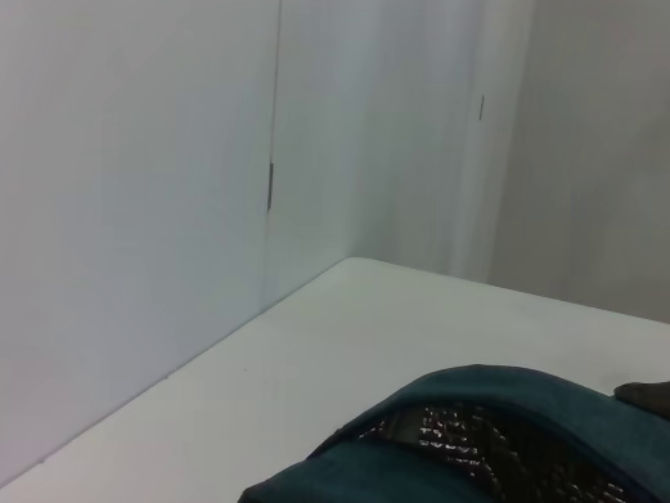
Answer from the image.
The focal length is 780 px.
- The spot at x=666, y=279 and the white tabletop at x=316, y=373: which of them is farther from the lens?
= spot at x=666, y=279
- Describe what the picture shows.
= A dark teal fabric item with a shiny black inside lies on a plain white surface, with pale white and grey panels behind it.
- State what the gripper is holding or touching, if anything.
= No gripper fingers can be clearly made out, so it isn't plain that anything is being held or touched.
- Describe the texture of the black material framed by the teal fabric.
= Shiny and crinkled, with small bright glints
